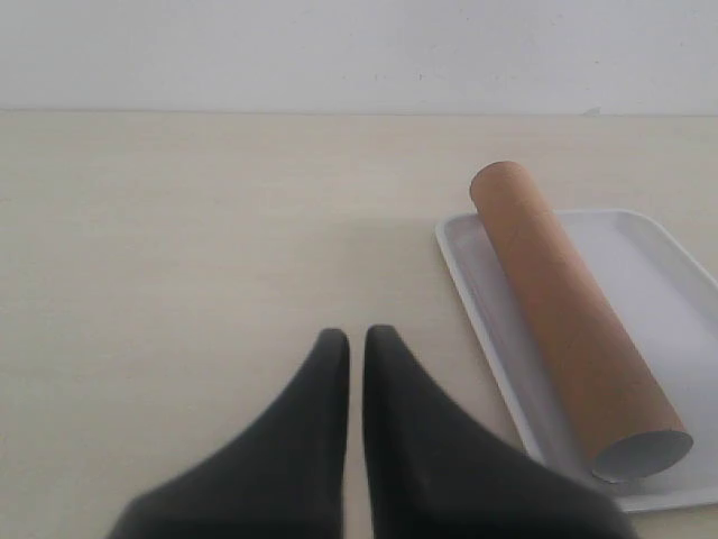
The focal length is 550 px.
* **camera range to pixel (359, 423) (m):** 0.117
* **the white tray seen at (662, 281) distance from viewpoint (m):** 0.426
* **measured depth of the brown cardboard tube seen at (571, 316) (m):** 0.323
